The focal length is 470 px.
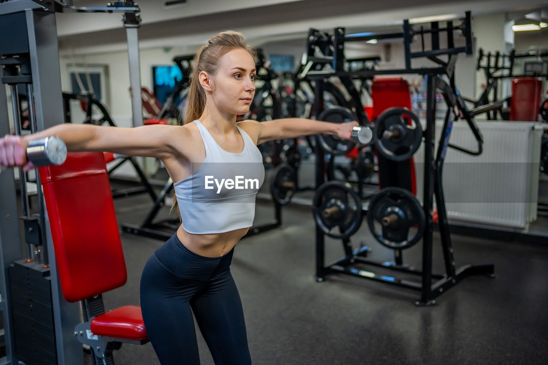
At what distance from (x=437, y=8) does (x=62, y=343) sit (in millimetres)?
4273

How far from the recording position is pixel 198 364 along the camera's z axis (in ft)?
4.53

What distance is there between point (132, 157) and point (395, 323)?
12.0 ft

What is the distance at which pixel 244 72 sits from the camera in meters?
1.31

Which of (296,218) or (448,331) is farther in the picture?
(296,218)

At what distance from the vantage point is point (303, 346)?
2.43 metres

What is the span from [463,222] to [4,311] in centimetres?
389

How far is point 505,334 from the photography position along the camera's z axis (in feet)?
8.24

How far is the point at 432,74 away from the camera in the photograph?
273cm

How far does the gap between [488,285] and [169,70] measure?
23.8ft

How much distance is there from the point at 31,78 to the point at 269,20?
433 centimetres

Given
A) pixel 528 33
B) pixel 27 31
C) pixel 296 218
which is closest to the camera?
pixel 27 31

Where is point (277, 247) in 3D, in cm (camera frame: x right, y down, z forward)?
(3, 58, 418)

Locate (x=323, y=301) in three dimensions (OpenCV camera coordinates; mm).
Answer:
(319, 770, 3014)

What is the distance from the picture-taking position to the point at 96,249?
5.39 feet

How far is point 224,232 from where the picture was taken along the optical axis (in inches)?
51.1

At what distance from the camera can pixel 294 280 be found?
3400 millimetres

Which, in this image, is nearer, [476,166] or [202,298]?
[202,298]

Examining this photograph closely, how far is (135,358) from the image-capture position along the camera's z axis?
234 centimetres

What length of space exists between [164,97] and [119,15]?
9.55ft

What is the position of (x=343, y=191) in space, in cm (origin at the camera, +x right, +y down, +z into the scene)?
(47, 6, 318)

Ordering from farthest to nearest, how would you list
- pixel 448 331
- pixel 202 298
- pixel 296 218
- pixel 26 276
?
1. pixel 296 218
2. pixel 448 331
3. pixel 26 276
4. pixel 202 298
